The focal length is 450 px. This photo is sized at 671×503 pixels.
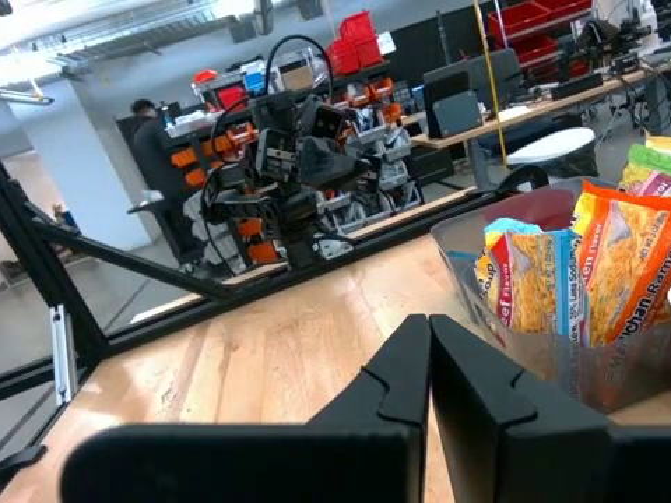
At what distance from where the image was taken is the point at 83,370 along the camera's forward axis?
0.742 m

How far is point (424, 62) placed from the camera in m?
4.940

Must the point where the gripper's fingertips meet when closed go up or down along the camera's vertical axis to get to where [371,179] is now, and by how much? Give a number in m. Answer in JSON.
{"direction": "up", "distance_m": 0.124}

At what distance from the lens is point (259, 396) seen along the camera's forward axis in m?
0.480

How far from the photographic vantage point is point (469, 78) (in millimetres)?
2339

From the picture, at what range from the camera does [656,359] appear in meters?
0.267

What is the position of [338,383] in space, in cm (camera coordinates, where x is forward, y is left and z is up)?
(44.6, -0.5, -13.0)

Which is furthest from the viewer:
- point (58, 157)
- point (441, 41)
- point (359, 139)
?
point (58, 157)

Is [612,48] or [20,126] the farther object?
[20,126]

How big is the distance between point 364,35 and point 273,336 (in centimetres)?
208.6

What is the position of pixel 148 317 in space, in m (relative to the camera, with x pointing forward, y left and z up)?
(0.822, 0.323, -0.116)

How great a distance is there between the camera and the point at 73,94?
5.199 metres

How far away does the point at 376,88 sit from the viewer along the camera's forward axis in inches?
92.93

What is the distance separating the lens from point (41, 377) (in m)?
0.757

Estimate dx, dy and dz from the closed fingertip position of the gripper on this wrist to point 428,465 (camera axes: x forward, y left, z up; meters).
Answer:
(0.198, -0.043, -0.129)

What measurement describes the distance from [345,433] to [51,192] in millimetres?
6183

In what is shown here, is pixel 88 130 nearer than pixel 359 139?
No

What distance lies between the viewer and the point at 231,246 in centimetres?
302.5

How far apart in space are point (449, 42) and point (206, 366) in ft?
16.949

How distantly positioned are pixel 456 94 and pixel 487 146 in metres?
0.519

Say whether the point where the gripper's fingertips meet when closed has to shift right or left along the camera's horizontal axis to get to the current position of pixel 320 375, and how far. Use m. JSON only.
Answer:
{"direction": "left", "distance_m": 0.036}

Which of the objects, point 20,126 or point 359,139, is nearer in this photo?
point 359,139

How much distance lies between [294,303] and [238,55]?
5208 mm

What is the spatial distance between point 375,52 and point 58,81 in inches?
170.60

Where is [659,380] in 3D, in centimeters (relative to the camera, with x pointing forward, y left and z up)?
(27.5, -21.4, -8.6)

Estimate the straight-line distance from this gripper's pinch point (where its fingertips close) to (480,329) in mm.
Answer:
358

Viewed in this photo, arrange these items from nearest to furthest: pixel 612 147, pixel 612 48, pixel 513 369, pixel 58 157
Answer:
1. pixel 513 369
2. pixel 612 48
3. pixel 612 147
4. pixel 58 157
